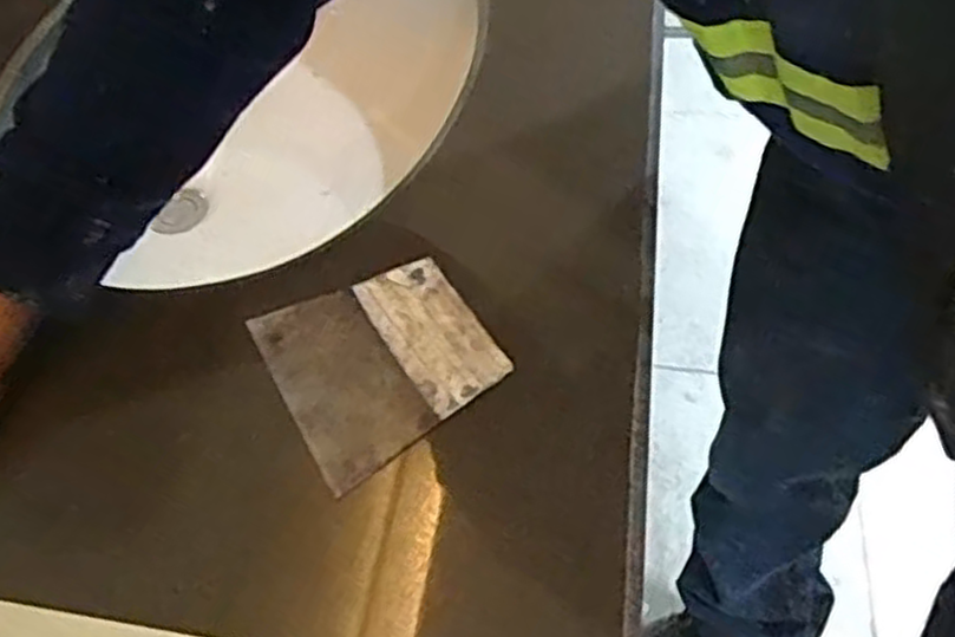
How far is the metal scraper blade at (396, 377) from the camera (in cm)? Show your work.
Edge pixels: (290, 416), (478, 318)
Actual size ≈ 10.4 cm
Size in the image = √((478 - 290)² + (416 - 318)²) = 212 px
Focal length ≈ 860 px
Depth = focal length × actual size / size in the image = 860 × 10.4 / 212 = 42.2 cm
